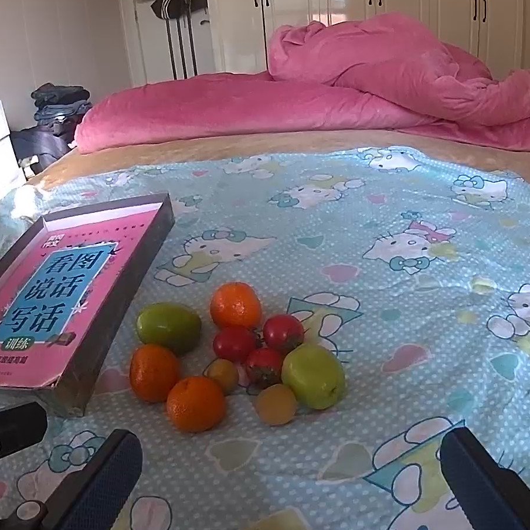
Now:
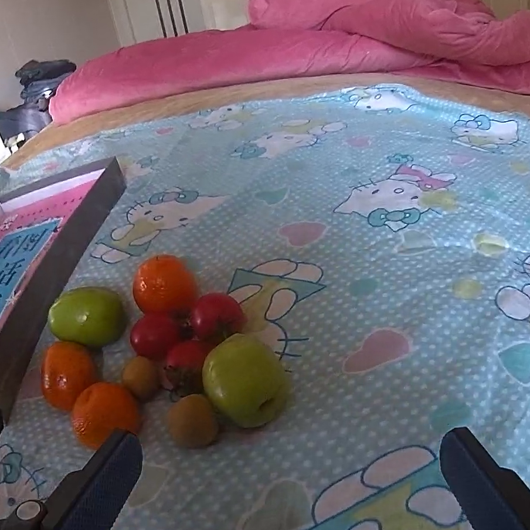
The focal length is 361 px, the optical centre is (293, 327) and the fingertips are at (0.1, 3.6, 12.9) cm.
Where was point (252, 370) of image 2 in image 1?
[324, 367]
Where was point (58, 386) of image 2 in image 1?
[154, 379]
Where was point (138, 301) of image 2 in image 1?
[216, 317]
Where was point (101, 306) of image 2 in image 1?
[184, 319]
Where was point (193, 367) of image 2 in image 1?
[271, 368]
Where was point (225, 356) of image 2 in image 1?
[303, 358]
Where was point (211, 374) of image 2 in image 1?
[292, 371]
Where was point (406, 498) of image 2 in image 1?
[436, 450]
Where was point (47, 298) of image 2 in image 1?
[120, 310]
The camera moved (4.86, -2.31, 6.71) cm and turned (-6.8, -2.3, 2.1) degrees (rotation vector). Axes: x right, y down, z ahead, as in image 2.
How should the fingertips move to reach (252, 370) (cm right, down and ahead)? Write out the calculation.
Match in image 1: (324, 367)
Lens distortion: small
With the camera's turn undone = (324, 367) rotated by (6.8, 2.3, -2.1) degrees = (339, 323)
Disparity in x = 339 - 252 = 87 px
Pixels from centre = 339 - 293 = 46 px
Depth = (focal length * move right - pixels from centre * move ahead) / disparity = (361 * 4.86 - 46 * 6.71) / 87 = (1754.46 - 308.66) / 87 = 1445.8 / 87 = 16.6 cm
Right of the camera = (x - centre x) * depth / focal length = (252 - 293) * 16.6 / 361 = -1.9 cm
Down from the camera = (y - centre y) * depth / focal length = (370 - 327) * 16.6 / 361 = 2.0 cm
Offset = (right, down, depth) - fingertips = (-1.9, 2.0, 16.6) - (0.1, 3.6, 12.9) = (-2.0, -1.6, 3.7) cm
Between the fingers? no
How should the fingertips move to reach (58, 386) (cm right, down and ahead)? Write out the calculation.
Match in image 1: (154, 379)
Lens distortion: too large to triangulate
Depth by eye: about 17.6 cm
Right of the camera: about -13.7 cm
Down from the camera: about 3.4 cm
Offset = (right, down, depth) - fingertips = (-13.7, 3.4, 17.6) - (0.1, 3.6, 12.9) = (-13.8, -0.2, 4.7) cm
Between the fingers? no
